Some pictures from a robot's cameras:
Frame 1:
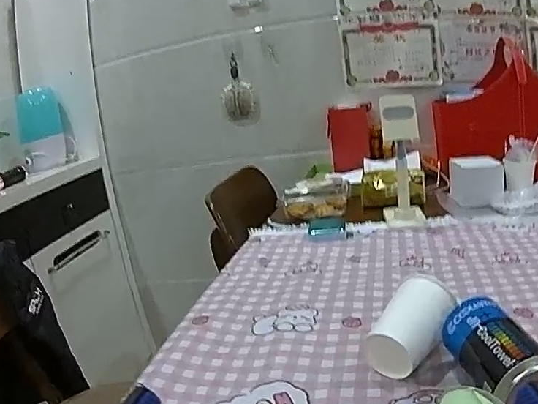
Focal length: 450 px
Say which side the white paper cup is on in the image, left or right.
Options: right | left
right
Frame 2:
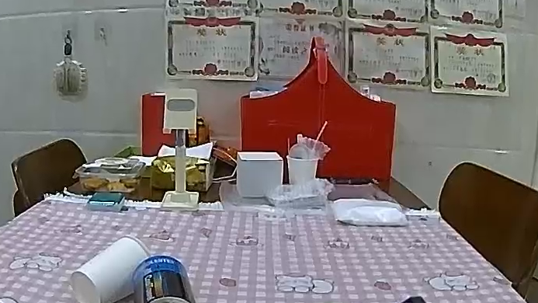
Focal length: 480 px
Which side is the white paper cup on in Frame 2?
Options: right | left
left
